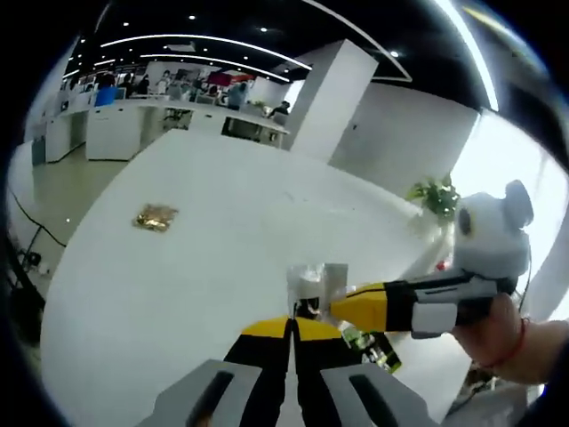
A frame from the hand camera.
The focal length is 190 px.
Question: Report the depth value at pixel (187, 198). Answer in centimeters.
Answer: 31.5 centimeters

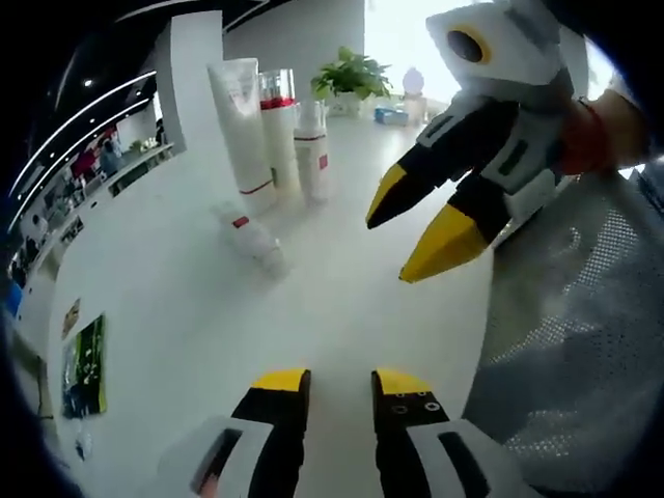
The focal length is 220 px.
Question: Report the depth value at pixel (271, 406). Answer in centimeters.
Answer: 6.6 centimeters

